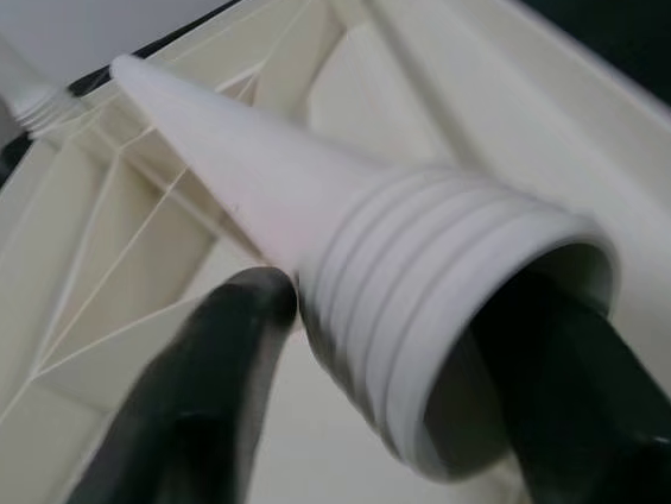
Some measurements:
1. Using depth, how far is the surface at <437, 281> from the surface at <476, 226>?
0.010 metres
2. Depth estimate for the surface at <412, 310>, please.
0.067 metres
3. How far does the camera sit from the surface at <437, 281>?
0.066 metres
